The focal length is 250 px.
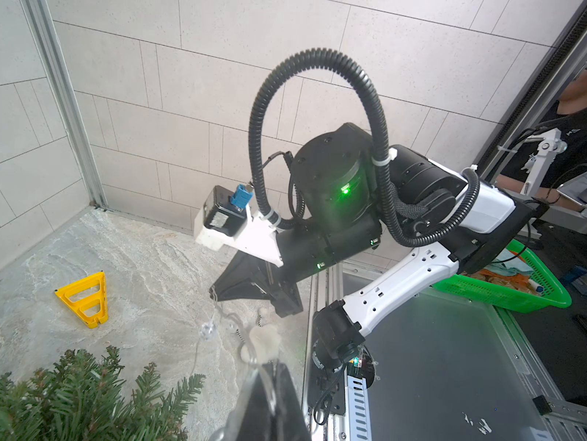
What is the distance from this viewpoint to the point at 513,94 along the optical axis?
51.9cm

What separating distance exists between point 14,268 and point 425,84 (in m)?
0.972

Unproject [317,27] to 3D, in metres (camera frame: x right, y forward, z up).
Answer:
(0.042, 0.483, 0.338)

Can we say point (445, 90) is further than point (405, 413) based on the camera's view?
Yes

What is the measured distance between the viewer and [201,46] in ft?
1.697

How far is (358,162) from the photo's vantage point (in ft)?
0.665

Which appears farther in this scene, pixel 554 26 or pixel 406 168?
pixel 554 26

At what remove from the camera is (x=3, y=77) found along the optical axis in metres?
0.466

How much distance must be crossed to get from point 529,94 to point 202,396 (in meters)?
0.791

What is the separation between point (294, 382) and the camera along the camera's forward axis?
0.477 meters

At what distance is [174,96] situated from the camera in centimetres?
57.4

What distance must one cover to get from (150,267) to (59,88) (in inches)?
18.27

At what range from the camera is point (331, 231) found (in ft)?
0.827

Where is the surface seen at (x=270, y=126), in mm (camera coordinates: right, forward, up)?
(-57, 590, 207)

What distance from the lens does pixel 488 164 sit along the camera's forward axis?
565 millimetres

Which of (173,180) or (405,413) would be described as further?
(173,180)

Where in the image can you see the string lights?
[206, 330]

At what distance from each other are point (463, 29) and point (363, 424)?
683 mm
